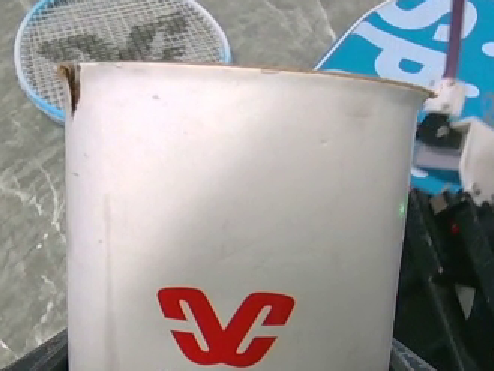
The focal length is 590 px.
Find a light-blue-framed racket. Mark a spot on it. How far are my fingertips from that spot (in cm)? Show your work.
Where the fingertips would meet: pixel (235, 339), depth ≈ 14.9 cm
Light-blue-framed racket: pixel (116, 17), depth ≈ 59.9 cm
Forward = object depth - fingertip depth = 59.9 - 14.9 = 45.0 cm
Right of the fingertips ≈ -14.0 cm
Down from the fingertips ≈ -27.6 cm
Straight-line distance = √(forward² + right² + down²) = √(45.0² + (-14.0)² + (-27.6)²) = 54.6 cm
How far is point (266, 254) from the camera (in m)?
0.085
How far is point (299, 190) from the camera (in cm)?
8.3
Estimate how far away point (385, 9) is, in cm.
60.3
